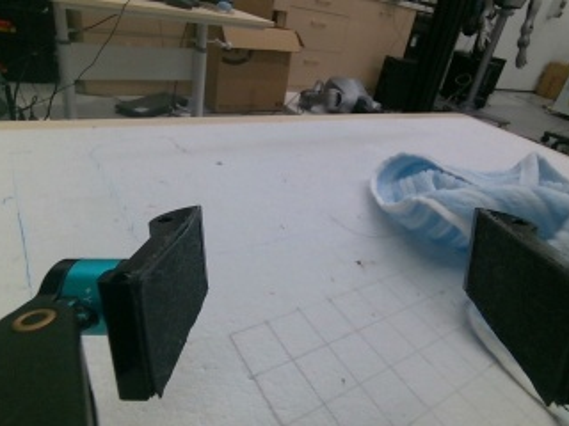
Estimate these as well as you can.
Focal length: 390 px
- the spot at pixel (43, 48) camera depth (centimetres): 207
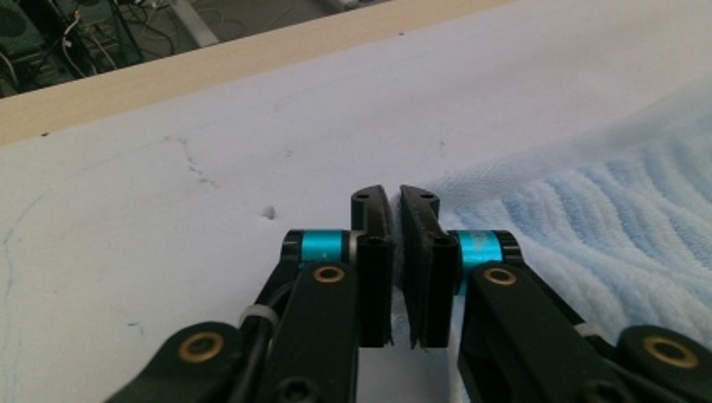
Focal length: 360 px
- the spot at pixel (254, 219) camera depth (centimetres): 14
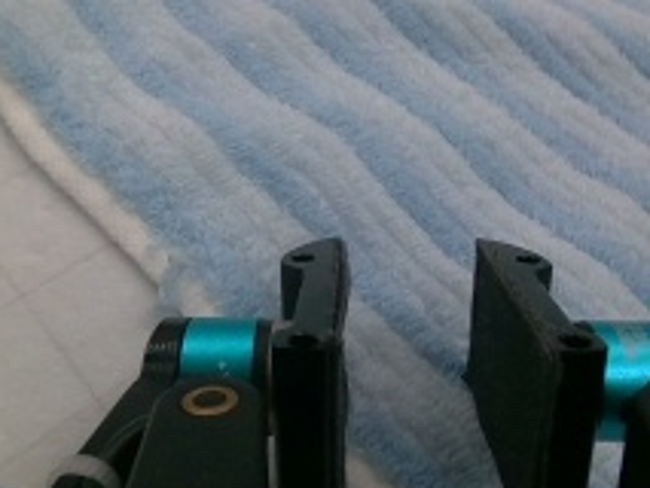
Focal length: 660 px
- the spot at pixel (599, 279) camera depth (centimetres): 13
